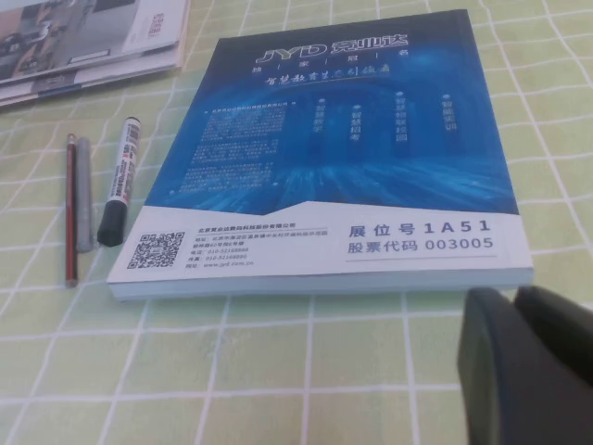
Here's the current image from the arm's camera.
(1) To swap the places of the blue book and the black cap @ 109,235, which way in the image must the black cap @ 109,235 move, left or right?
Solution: right
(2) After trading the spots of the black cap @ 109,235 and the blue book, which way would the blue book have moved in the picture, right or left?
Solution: left
